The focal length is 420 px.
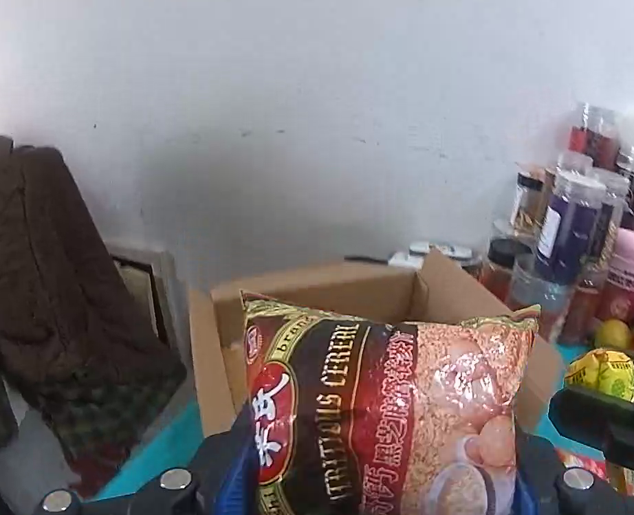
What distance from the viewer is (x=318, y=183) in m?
0.71

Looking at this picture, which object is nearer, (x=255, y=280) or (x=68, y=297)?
(x=255, y=280)

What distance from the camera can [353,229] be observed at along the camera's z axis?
0.72 metres

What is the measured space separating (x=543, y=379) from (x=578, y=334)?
9.37 inches

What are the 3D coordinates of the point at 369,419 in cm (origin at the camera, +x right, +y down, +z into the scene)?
(1.0, 3.2, 7.9)

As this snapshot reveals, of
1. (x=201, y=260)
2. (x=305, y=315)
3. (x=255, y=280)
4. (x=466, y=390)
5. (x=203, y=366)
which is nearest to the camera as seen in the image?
(x=466, y=390)

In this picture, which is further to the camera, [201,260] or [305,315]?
[201,260]

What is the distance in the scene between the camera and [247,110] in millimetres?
705

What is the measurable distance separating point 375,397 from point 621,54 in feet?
2.07

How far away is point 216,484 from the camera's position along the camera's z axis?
7.4 centimetres

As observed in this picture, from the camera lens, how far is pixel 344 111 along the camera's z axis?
2.106ft

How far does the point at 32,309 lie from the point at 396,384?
0.75m

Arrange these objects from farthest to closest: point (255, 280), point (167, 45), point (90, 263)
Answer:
point (90, 263), point (167, 45), point (255, 280)

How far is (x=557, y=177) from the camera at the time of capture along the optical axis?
0.39 meters

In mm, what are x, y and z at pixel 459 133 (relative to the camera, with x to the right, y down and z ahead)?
(208, -188, 585)

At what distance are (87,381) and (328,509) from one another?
793 millimetres

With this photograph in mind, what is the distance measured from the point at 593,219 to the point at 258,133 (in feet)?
1.79

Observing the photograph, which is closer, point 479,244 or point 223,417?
point 223,417

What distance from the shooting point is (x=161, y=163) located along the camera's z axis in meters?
0.82

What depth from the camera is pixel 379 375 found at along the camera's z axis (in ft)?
0.27

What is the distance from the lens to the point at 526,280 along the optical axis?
16.87 inches

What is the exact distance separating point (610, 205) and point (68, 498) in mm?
510

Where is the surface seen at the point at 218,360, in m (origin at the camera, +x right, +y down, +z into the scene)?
(-0.081, 0.081, 0.327)
